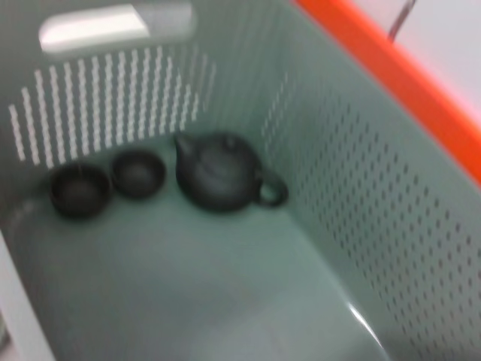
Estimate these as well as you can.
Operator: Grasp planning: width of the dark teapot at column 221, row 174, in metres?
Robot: Best guess: 0.086 m.
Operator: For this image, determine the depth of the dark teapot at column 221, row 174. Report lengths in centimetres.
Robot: About 39.2 cm.
